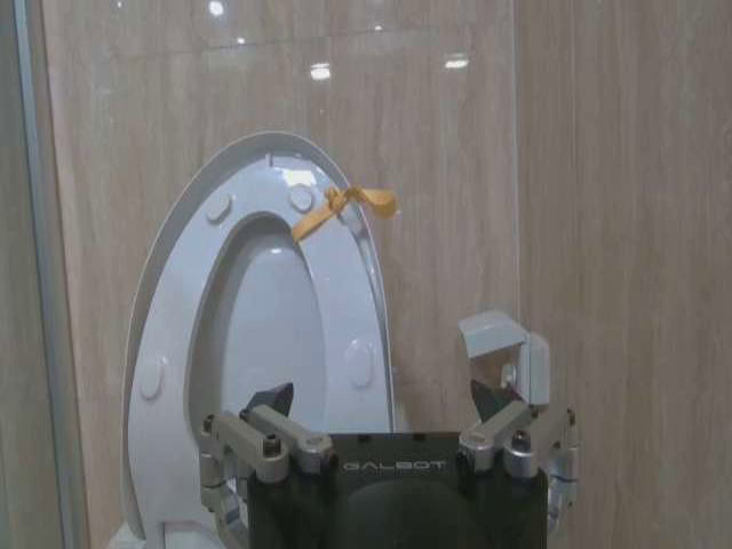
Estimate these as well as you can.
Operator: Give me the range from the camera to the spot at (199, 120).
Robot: 841 mm
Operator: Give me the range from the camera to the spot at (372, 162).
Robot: 822 mm
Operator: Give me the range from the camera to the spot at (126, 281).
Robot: 870 mm
